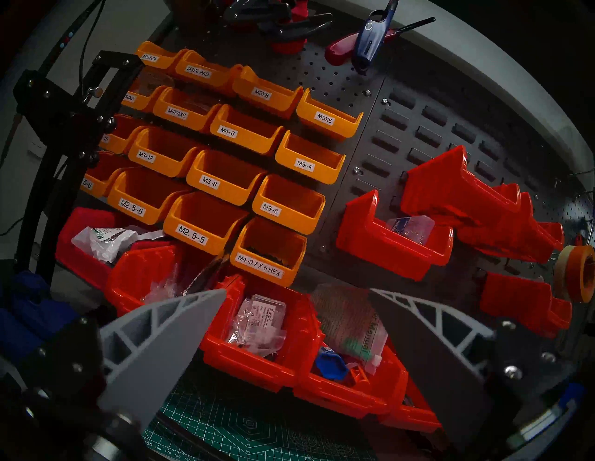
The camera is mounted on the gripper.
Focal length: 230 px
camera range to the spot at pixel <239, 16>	24.7 centimetres
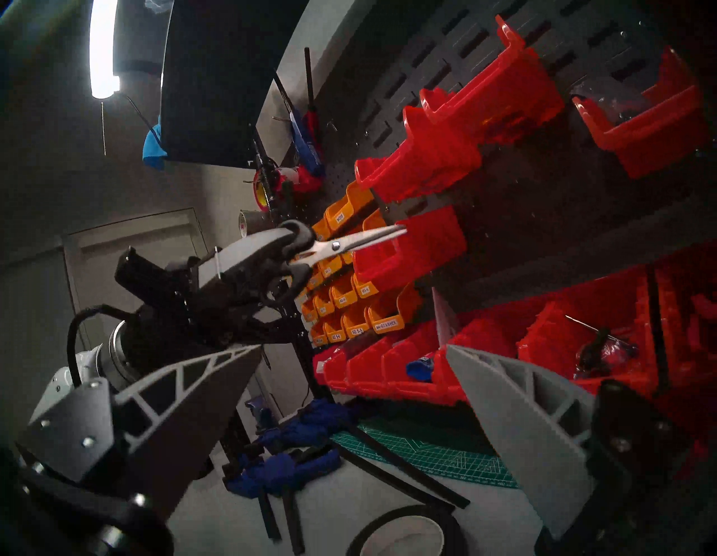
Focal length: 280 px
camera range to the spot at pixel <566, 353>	23.7 centimetres
